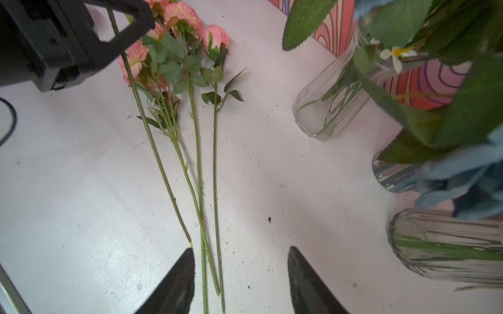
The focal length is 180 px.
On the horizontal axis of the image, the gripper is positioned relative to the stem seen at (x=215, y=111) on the right.
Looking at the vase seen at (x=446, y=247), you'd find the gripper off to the left in this shot.
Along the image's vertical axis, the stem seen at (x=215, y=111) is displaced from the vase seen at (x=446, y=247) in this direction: up.
